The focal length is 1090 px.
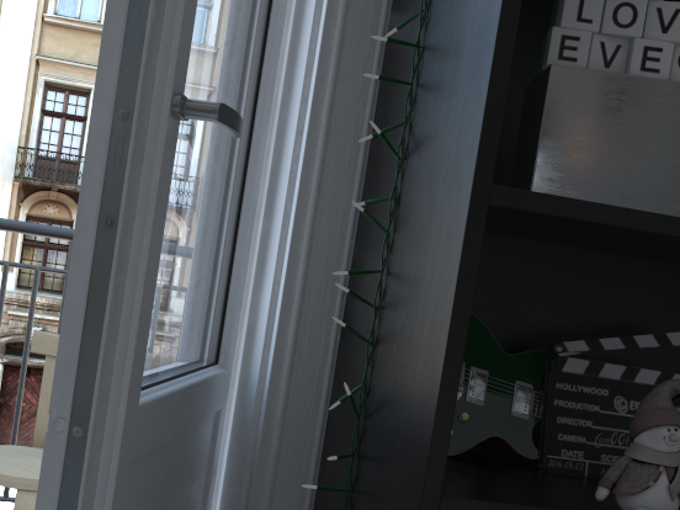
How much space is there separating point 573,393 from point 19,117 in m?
22.7

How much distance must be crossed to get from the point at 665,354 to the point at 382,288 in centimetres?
47

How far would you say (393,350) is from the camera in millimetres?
1182

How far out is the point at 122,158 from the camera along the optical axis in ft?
3.03

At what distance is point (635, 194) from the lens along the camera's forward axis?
1150 mm

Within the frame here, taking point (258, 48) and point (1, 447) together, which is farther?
point (1, 447)

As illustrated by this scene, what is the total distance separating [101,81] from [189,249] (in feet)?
0.84

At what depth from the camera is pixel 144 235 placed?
91 centimetres

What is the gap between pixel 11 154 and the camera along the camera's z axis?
22.7 m

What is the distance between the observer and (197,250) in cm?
121

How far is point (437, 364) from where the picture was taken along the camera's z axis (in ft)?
3.48

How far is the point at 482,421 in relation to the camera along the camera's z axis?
4.41ft

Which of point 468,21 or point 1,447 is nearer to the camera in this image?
point 468,21

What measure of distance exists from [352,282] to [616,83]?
39cm

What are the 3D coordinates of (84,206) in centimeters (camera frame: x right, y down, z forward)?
(-22, -4, 95)

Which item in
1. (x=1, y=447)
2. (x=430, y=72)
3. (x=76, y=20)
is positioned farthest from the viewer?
(x=76, y=20)

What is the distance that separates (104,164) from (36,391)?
75.9 feet

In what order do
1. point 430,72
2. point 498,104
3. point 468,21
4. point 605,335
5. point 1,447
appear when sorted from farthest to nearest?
point 1,447 > point 605,335 > point 430,72 > point 468,21 > point 498,104

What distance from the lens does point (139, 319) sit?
0.91 metres

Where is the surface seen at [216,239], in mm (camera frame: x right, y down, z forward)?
(-149, -19, 1313)

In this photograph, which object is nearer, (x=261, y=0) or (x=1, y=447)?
(x=261, y=0)

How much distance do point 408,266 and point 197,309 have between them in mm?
254

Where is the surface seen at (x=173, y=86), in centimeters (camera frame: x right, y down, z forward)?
(-14, -14, 92)
